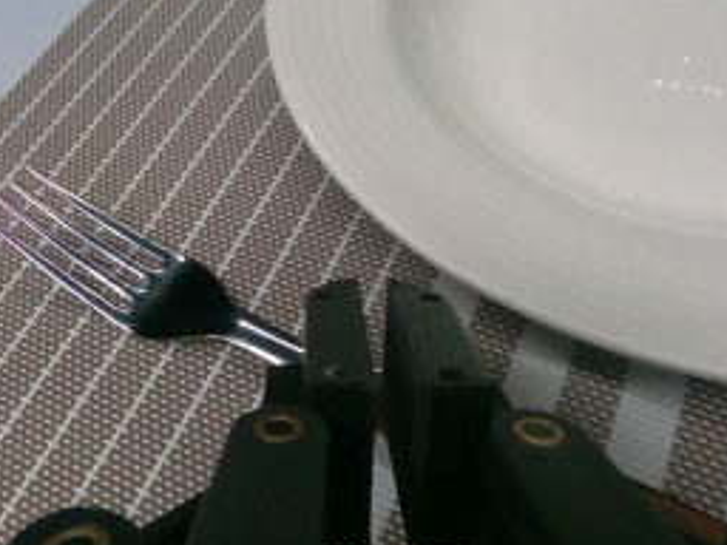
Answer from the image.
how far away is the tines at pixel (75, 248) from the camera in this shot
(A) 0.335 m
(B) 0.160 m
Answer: (B)
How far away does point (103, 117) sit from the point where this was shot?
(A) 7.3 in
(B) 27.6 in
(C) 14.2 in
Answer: (A)
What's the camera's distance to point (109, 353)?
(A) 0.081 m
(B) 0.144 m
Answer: (B)
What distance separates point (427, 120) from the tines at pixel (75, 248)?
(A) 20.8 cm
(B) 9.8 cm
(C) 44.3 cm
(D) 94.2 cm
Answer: (B)
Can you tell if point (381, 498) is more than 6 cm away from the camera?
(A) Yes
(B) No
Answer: (A)
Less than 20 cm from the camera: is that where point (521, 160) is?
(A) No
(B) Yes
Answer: (B)
